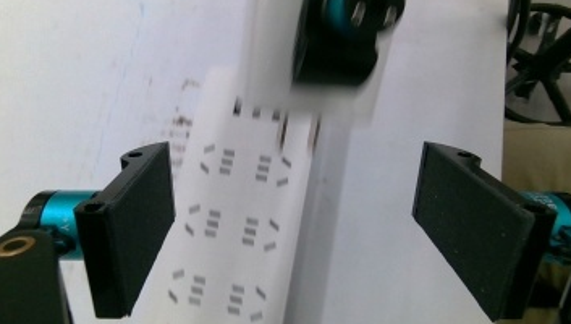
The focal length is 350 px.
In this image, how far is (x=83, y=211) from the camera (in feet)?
0.23

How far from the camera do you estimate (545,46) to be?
0.95 meters

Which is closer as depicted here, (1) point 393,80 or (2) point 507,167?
(1) point 393,80

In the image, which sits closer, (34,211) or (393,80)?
(34,211)

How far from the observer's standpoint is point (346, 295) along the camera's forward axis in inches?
9.40

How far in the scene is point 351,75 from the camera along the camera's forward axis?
117 millimetres

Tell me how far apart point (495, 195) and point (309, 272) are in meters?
0.18

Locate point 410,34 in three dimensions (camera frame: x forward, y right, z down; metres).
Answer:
(0.291, 0.101, -0.103)

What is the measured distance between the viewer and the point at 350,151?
0.27 m

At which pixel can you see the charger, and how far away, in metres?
[277, 39], 0.118 metres

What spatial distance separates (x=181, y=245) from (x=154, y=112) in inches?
4.61

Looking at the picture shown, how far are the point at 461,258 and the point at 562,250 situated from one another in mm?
20

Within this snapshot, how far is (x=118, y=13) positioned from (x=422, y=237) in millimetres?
314

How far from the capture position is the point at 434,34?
290mm

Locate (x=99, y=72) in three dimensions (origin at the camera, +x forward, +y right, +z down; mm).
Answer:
(292, -161, -77)

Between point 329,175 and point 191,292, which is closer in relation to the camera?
point 191,292

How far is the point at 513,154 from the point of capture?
0.41 meters

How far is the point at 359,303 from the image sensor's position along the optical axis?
237 mm
